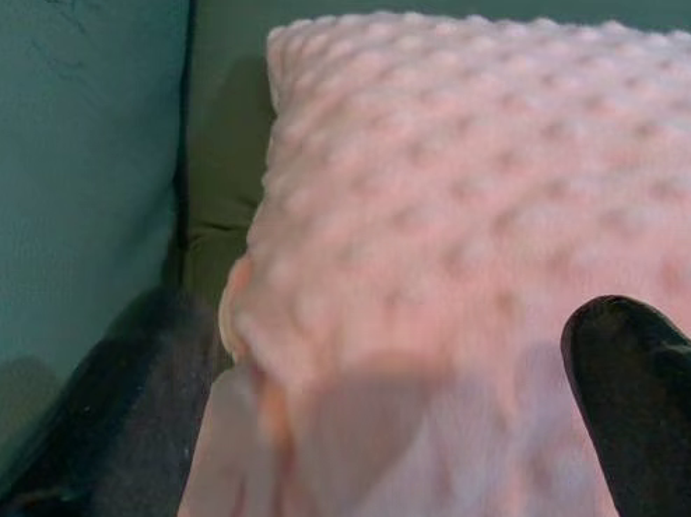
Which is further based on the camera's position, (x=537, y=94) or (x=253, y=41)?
(x=253, y=41)

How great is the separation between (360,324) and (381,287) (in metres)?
0.01

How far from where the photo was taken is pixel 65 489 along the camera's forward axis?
57 mm

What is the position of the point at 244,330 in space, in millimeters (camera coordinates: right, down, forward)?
(-30, 22, 171)

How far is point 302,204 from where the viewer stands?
185 mm

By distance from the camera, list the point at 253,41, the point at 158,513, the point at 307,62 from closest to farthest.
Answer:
1. the point at 158,513
2. the point at 307,62
3. the point at 253,41

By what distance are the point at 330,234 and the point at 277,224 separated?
0.03 metres

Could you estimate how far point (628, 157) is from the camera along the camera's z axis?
16.7cm

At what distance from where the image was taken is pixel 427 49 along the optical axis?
0.22m

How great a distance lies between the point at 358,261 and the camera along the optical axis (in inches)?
6.26

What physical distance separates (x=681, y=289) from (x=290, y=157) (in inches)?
5.25

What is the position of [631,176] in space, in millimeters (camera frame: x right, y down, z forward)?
(83, -24, 162)

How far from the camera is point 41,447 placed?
2.40 inches

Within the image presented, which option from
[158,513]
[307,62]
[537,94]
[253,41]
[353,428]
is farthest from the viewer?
[253,41]

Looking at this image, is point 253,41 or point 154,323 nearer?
point 154,323

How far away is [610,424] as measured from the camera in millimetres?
87

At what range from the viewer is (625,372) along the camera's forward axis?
0.08 m

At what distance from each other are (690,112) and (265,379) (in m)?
0.16

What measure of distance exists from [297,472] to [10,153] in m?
0.13

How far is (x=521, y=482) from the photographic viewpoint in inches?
5.19

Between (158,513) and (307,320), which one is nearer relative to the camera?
(158,513)

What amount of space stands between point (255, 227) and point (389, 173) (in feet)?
0.18

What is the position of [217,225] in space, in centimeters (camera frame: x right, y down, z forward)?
(-6.4, -1.6, 28.5)
